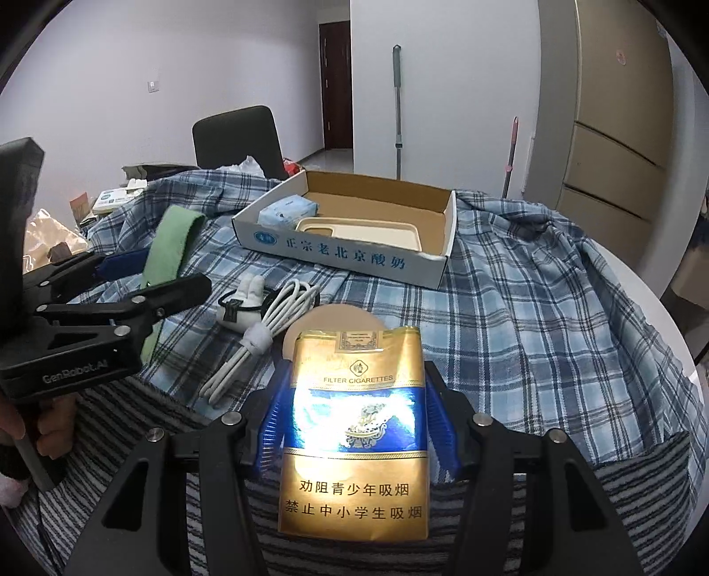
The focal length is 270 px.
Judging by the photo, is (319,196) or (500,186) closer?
(319,196)

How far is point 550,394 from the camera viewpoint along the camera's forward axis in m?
0.161

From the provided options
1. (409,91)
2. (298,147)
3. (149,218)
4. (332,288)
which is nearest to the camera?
(332,288)

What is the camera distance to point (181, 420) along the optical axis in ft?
0.427

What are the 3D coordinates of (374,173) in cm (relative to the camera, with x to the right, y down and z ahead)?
(11.8, -67.0, 139.0)

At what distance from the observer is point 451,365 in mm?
191

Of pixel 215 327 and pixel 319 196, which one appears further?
pixel 319 196

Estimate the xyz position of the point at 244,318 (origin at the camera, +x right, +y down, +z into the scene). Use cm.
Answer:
(-8.7, 1.8, 20.7)

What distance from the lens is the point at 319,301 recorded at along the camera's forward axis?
0.241 meters

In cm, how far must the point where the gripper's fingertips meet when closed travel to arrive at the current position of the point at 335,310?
8.2

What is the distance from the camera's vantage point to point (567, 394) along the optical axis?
15.8 centimetres

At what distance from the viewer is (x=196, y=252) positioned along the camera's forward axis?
31.9 centimetres

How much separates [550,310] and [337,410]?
0.252m

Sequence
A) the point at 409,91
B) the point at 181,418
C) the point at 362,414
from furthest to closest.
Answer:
the point at 409,91, the point at 181,418, the point at 362,414

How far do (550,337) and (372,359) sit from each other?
0.653 ft

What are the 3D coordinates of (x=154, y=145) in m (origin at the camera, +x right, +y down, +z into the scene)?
(-1.305, -0.987, 1.230)

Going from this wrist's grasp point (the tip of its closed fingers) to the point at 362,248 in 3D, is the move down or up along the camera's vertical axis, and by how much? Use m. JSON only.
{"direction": "up", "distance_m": 0.080}

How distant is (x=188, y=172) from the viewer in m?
0.356

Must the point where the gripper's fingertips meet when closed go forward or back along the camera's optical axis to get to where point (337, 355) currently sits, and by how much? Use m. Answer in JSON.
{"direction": "back", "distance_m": 0.020}

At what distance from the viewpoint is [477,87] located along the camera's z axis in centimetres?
91.9

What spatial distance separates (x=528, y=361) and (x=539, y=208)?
25.2 centimetres

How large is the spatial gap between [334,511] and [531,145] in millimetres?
1542

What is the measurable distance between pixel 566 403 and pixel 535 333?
0.246ft

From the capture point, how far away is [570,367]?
0.175 meters

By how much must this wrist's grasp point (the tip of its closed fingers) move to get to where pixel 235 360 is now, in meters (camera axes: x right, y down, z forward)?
(-0.080, 0.007, 0.039)

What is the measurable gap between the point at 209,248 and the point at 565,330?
0.429 m
